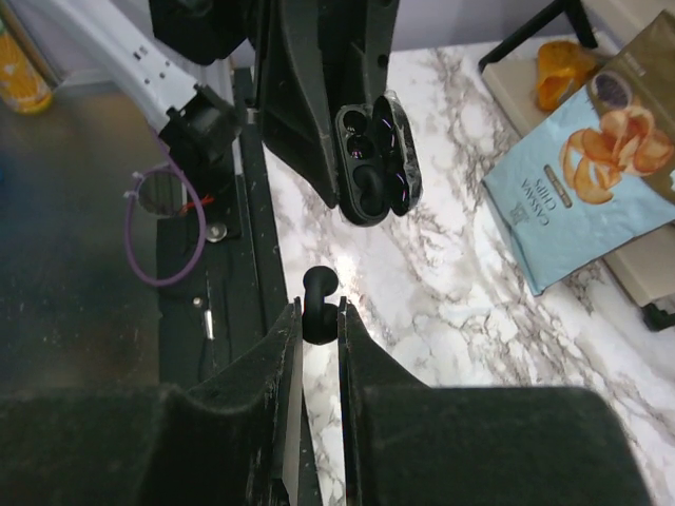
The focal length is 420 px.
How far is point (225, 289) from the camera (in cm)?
52.7
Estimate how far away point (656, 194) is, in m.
0.41
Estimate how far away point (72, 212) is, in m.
0.57
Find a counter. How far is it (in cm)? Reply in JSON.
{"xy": [455, 285], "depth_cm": 54.3}
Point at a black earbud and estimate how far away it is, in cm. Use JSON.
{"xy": [316, 285], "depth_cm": 14.7}
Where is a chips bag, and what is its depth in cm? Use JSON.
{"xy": [591, 180], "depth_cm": 46.4}
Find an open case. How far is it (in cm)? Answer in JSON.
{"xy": [373, 158], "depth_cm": 22.6}
